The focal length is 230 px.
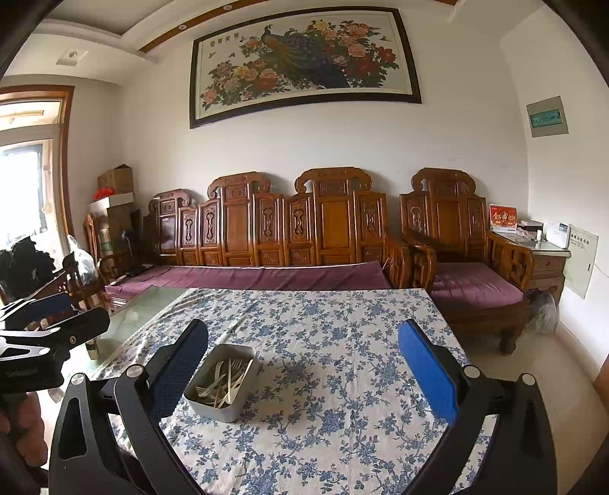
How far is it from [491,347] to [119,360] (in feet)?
5.827

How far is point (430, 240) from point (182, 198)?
196.1cm

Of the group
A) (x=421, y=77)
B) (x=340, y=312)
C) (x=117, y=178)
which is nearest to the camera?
(x=340, y=312)

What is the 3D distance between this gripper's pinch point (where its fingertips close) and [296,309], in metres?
0.723

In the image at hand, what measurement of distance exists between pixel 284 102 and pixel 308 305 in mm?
1435

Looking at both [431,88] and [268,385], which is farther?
[431,88]

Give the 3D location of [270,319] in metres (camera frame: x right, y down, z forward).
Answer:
(-0.112, 0.214, 0.781)

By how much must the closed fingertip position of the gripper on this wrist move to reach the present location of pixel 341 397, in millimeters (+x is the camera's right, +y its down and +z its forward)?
(83, 272, 317)

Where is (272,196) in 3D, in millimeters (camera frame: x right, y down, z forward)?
(-216, -432, 1618)

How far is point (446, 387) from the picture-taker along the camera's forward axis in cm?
6.4

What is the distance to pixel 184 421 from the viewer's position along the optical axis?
1.211 ft

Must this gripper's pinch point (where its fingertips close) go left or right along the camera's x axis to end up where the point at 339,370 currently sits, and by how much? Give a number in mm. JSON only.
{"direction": "right", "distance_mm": 89}

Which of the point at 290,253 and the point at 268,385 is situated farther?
the point at 290,253

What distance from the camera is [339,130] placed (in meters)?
1.453

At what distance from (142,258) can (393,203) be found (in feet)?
7.182

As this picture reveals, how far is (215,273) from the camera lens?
61.58 inches

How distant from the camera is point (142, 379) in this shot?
62 millimetres

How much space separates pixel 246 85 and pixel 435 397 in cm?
199.4

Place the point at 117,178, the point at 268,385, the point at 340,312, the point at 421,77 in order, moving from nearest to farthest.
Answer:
the point at 268,385
the point at 340,312
the point at 421,77
the point at 117,178

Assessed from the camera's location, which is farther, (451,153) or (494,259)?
(451,153)

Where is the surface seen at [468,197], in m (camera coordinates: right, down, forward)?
(1.183, -0.431, 1.336)

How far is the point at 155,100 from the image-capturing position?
156.2 cm

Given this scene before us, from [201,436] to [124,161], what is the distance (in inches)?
103.44

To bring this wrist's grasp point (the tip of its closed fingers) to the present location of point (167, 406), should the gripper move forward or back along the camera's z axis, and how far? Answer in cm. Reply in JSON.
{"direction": "back", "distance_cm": 6.2}

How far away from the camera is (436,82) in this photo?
1175 mm

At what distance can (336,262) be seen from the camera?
157.1 cm

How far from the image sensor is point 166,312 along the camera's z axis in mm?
843
